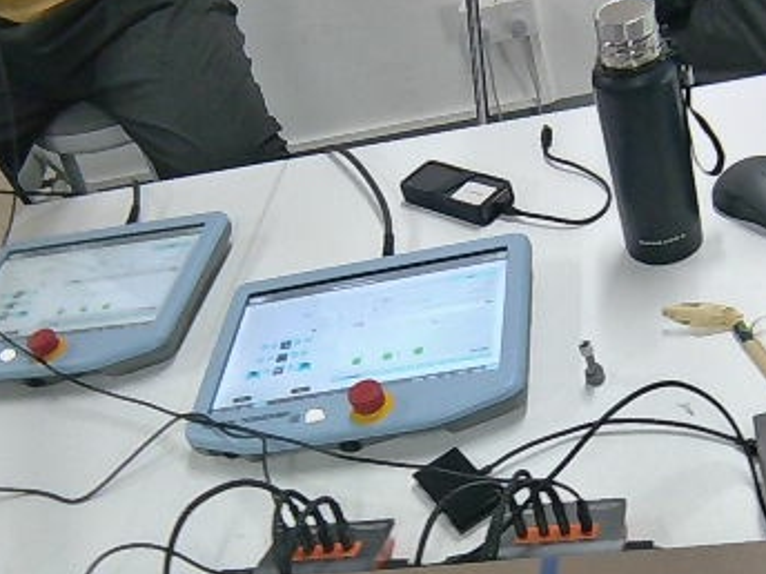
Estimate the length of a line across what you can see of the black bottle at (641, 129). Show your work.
Actual size ≈ 6.6 cm
Edges: (604, 133), (686, 126)
Apparent size = √((686 − 604)² + (133 − 126)²) = 82 px
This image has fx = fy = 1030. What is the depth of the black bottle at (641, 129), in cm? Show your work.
Distance = focal length × actual size ÷ apparent size = 1030 × 6.6 ÷ 82 = 82.9 cm
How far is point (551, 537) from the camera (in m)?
0.693
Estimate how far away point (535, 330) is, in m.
0.894
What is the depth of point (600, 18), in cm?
78.9
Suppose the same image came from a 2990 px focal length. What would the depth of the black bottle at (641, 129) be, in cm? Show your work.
Distance = focal length × actual size ÷ apparent size = 2990 × 6.6 ÷ 82 = 240.7 cm
